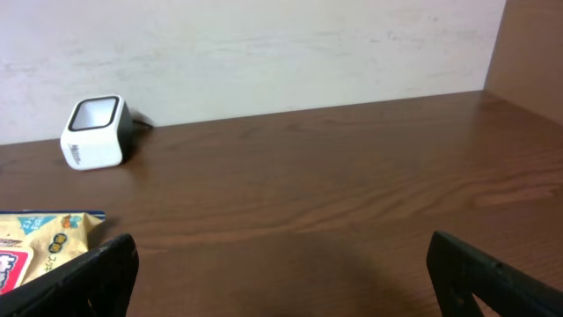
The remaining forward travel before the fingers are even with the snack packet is 14.7 cm.
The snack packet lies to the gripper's left.
